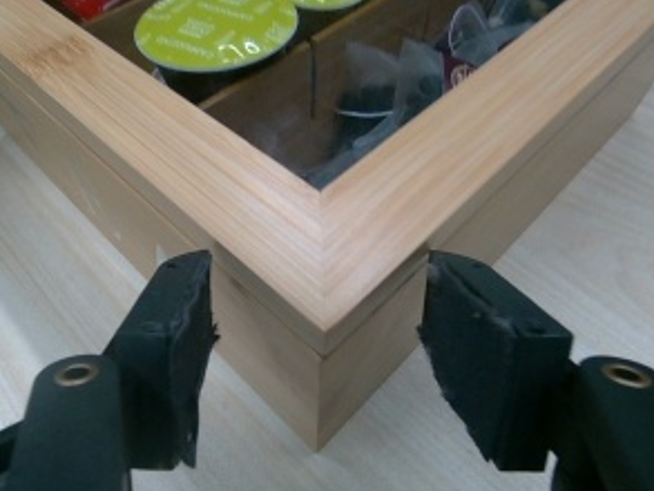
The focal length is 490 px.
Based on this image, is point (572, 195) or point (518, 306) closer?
point (518, 306)

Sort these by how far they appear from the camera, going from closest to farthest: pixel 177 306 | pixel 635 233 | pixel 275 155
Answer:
pixel 177 306
pixel 275 155
pixel 635 233

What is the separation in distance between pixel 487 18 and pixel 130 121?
15.8cm

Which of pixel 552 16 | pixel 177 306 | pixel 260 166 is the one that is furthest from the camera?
pixel 552 16

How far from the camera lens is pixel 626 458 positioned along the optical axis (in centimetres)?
5.5

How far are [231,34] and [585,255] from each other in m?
0.161

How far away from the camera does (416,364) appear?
17.4cm

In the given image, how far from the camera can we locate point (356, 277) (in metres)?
0.094

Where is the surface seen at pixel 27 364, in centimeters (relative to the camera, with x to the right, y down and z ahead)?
(-11.1, 4.4, 16.7)

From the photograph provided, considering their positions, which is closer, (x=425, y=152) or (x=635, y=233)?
(x=425, y=152)

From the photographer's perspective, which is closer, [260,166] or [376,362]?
[260,166]

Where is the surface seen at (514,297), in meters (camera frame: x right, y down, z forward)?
(0.029, 0.008, 0.080)

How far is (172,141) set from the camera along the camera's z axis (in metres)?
0.111

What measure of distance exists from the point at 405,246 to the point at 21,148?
0.227 metres

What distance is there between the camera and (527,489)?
0.500ft

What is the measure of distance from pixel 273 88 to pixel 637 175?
176mm

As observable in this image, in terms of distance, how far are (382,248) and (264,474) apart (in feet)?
0.324

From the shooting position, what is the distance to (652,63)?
0.200m

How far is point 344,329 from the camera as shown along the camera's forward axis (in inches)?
3.30

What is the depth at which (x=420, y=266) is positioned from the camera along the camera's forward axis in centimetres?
9.6

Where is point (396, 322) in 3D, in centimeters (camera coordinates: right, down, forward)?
(1.6, 1.8, 11.4)

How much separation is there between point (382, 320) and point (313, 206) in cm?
2.8

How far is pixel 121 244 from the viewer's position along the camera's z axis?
0.607 ft
